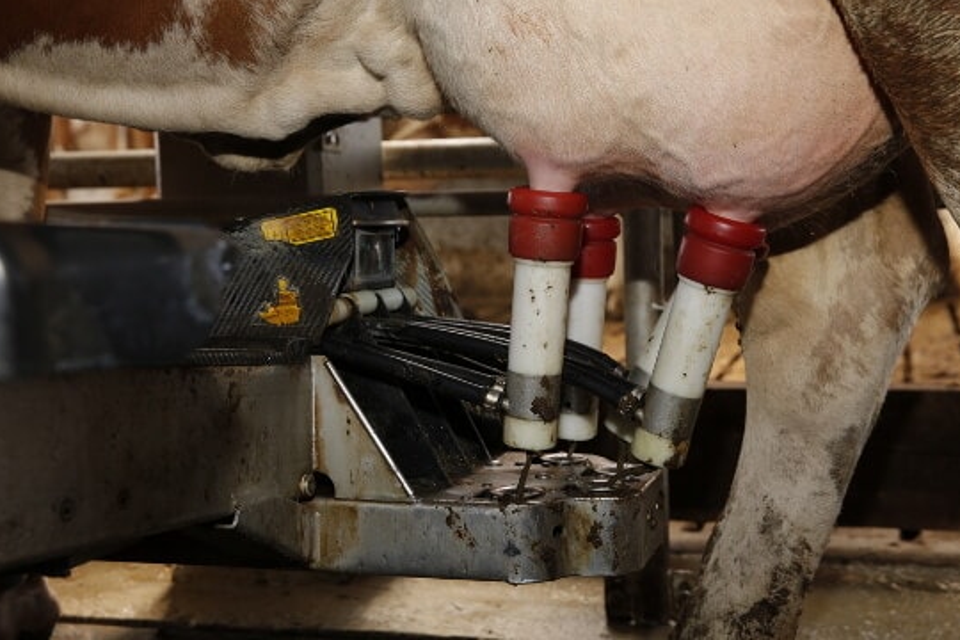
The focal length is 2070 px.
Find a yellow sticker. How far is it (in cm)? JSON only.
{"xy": [303, 226], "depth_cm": 160.5}
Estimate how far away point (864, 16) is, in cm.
138.9
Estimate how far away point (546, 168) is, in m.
1.540
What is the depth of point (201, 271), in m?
0.993
